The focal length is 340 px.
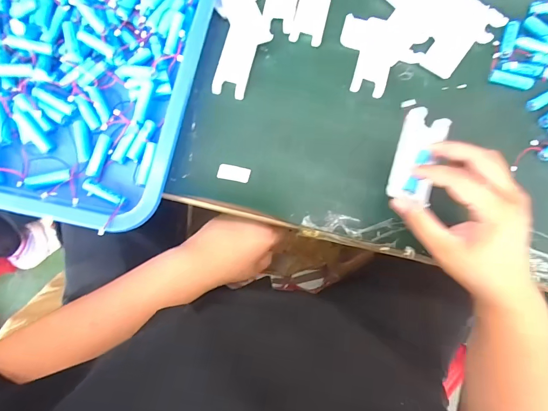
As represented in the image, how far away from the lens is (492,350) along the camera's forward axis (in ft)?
1.038

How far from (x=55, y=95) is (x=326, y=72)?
31.9 cm

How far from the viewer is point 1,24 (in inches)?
15.55

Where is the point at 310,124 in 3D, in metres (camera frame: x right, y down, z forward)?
(0.045, -0.100, 0.423)

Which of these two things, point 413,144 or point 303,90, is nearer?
point 413,144

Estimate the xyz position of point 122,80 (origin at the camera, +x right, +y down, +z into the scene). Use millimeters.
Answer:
(-178, -148, 406)

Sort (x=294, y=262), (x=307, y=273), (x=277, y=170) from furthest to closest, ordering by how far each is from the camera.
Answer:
(x=294, y=262), (x=307, y=273), (x=277, y=170)

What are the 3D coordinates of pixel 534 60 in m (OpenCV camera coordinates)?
(0.325, -0.181, 0.430)

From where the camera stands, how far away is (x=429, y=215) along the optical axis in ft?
1.076

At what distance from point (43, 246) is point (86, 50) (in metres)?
0.848

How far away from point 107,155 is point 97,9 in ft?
0.555

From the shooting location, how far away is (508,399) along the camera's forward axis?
0.990 ft

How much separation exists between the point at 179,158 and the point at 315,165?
0.161 m

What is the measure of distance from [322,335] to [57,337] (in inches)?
9.60

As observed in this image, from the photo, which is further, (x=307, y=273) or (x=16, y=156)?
(x=307, y=273)

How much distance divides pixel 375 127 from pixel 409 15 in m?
0.149

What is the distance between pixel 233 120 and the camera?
420mm

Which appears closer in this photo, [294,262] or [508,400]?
[508,400]

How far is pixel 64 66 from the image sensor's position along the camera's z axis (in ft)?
1.314

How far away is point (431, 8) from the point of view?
43.9 cm

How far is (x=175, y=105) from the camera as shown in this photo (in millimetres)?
378

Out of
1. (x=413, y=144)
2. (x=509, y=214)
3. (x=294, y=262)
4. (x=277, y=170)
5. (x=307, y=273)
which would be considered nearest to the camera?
(x=509, y=214)

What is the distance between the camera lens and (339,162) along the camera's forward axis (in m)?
0.420
